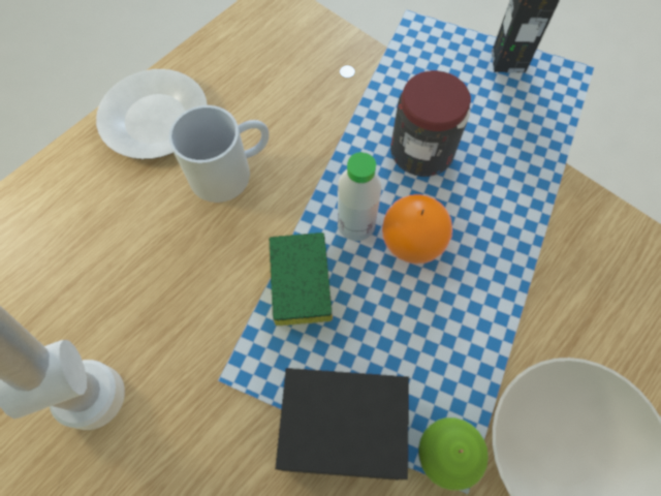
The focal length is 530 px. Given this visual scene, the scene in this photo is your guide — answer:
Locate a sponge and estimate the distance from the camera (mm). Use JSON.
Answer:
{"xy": [300, 279], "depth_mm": 608}

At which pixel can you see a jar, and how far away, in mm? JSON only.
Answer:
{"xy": [430, 122], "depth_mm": 595}

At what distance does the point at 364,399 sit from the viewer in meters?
0.49

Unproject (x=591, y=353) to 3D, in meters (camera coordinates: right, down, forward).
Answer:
(0.296, 0.120, 0.603)

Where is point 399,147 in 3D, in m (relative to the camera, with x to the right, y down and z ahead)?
(0.086, -0.126, 0.663)

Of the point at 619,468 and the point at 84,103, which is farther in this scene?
the point at 84,103

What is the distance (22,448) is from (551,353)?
588 mm

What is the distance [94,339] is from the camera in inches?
24.14

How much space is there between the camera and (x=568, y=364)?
549 mm

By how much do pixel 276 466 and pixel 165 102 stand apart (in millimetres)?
517

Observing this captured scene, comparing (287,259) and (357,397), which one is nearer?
(357,397)

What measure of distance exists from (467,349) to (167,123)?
492mm

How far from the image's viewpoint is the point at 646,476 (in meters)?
0.52

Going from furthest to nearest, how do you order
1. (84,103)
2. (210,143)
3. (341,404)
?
(84,103) → (210,143) → (341,404)

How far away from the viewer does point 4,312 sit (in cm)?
41.5

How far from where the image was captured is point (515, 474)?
21.15 inches

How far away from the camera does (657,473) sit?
51.3 centimetres

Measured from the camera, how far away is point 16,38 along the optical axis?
73.55 inches

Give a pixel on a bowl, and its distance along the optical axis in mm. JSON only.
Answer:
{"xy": [576, 433], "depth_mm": 565}

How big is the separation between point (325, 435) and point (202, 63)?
1.847ft

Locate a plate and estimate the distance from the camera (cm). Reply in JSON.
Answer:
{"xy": [146, 112], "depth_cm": 73.9}
